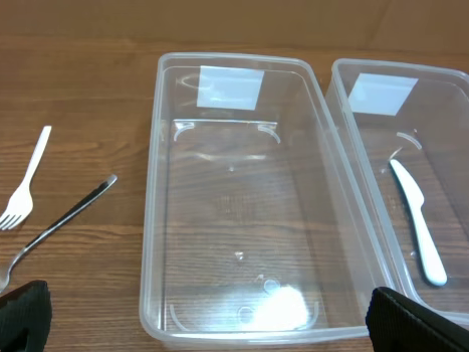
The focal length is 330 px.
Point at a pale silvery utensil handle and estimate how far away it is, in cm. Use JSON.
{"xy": [429, 255], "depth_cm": 35.7}
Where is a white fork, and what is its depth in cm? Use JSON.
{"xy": [19, 209], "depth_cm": 35.4}
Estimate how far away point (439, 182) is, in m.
0.433
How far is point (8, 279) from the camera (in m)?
0.309
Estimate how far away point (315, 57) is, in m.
0.586
